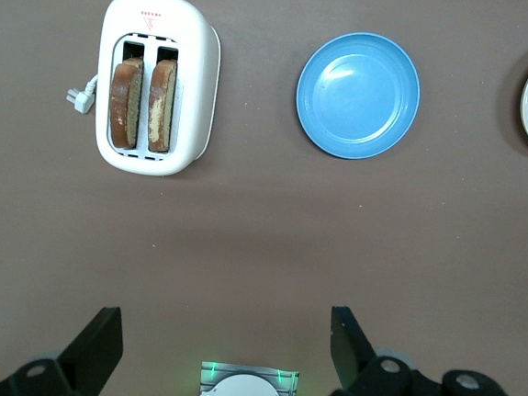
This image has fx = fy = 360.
If the toaster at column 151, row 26 were nudged away from the picture's centre line, which way would it travel, right or left?
Left.
If you counted objects on each side of the photo's vertical midline, which side's count, left or right, would include the toaster?
Left.
